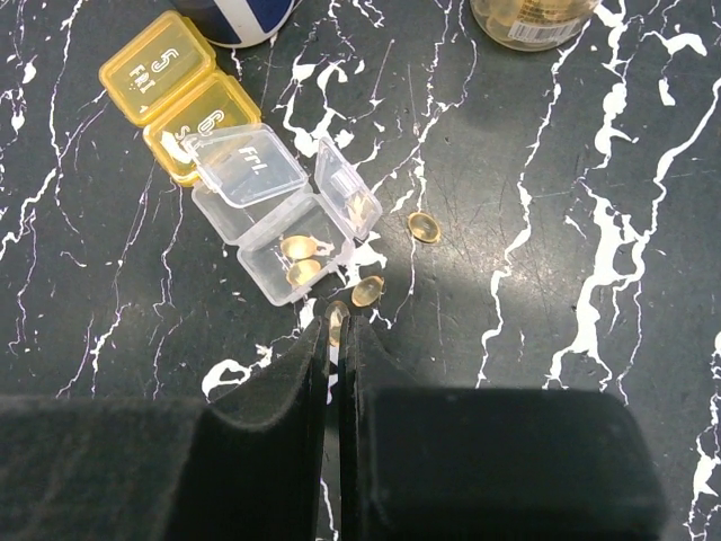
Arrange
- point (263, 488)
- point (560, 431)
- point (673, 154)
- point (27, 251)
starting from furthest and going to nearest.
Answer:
point (27, 251) > point (673, 154) > point (263, 488) > point (560, 431)

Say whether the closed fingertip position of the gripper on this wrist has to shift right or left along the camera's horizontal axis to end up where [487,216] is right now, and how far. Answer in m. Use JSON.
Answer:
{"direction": "right", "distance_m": 0.059}

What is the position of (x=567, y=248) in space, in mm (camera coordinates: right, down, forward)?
(83, -10, 177)

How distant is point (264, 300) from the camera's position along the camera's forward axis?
18.7 cm

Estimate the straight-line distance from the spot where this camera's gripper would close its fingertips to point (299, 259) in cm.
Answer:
4.5

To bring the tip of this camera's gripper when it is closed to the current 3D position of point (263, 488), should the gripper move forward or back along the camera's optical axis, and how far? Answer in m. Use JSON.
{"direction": "back", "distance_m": 0.094}

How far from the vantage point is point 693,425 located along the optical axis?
173 millimetres

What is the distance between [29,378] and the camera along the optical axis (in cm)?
19.6

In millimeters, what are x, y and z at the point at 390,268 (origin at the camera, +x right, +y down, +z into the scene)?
(12, -2, 183)

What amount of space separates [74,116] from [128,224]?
55mm

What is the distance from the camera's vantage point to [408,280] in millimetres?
182

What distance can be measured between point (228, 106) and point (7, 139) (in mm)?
115

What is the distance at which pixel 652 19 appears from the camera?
174 millimetres

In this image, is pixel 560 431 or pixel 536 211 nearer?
pixel 560 431

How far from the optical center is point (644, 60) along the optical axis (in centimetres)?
17.4

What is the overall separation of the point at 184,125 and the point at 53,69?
0.279 feet

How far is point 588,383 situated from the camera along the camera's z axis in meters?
0.176

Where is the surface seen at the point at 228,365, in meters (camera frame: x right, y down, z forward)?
(-0.057, 0.039, 0.188)

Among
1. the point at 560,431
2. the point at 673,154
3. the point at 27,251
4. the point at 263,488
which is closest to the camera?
the point at 560,431

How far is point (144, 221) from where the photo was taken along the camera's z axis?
19.1 centimetres

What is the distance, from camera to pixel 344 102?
184 mm

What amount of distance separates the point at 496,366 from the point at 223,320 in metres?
0.115

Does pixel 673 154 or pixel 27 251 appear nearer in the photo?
pixel 673 154

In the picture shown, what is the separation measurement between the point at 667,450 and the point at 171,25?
252 mm

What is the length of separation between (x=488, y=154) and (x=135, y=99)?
0.138m

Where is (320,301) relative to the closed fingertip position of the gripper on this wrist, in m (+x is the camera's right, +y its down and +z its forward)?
(-0.009, -0.006, 0.036)

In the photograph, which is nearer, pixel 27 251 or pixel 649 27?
pixel 649 27
